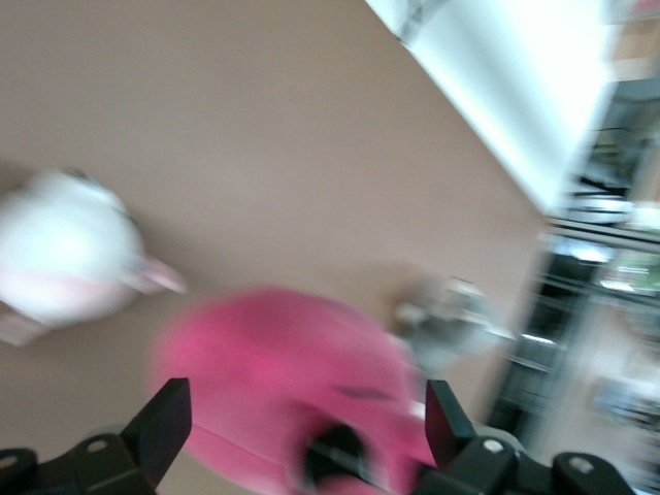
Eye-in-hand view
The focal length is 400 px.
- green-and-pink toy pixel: Not in this picture.
